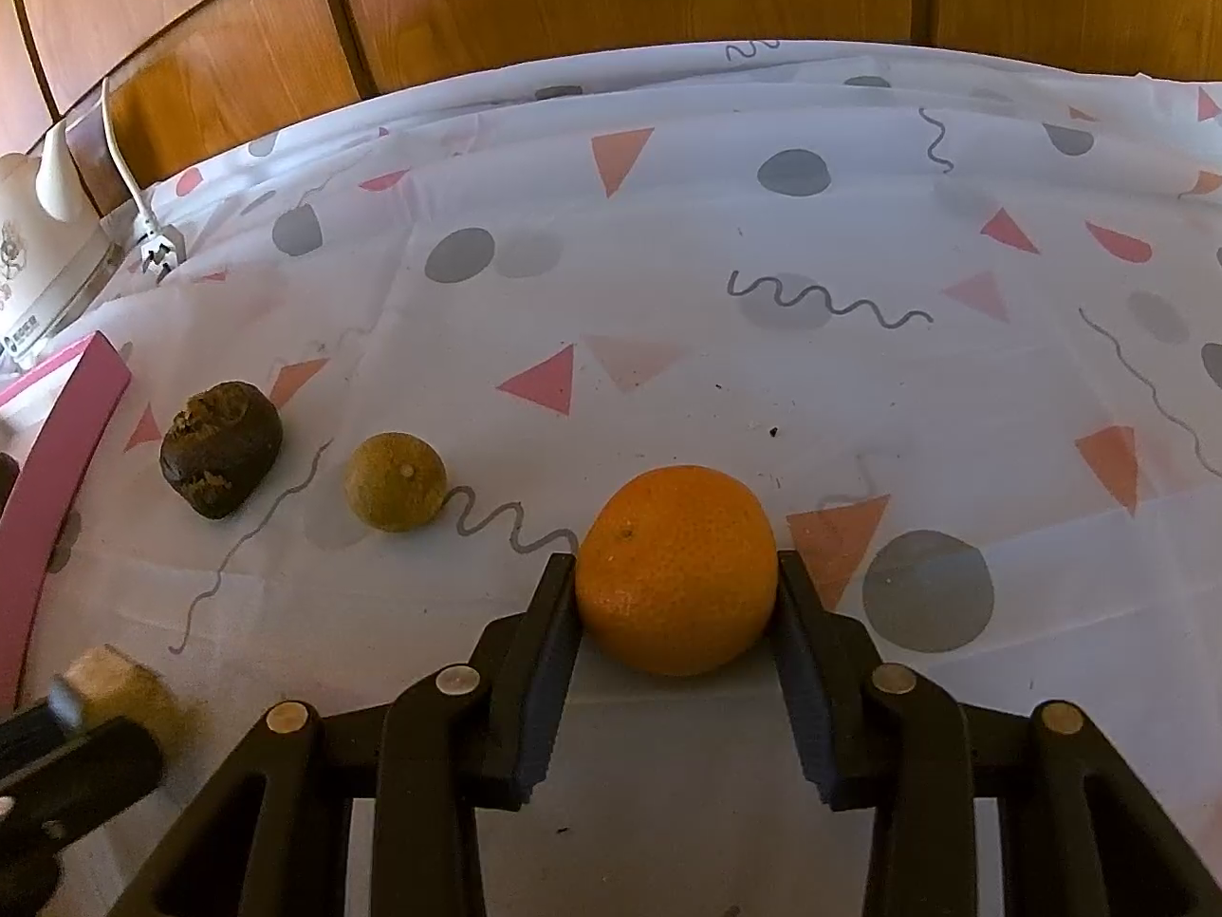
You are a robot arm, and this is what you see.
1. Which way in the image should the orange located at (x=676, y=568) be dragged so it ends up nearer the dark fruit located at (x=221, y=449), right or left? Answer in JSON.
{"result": "left"}
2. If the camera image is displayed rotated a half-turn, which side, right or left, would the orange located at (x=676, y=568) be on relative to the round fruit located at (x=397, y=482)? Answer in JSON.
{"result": "left"}
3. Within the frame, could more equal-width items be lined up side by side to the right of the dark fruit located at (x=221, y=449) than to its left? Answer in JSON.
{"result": "yes"}
